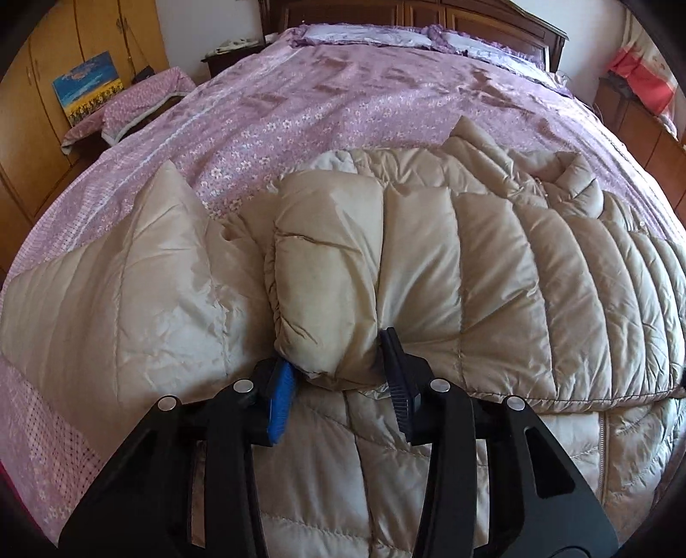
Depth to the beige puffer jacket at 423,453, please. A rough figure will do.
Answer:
81 millimetres
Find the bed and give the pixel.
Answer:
365,99
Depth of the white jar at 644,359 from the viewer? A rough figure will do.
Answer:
No white jar in this image
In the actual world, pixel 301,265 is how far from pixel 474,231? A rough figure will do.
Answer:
94 millimetres
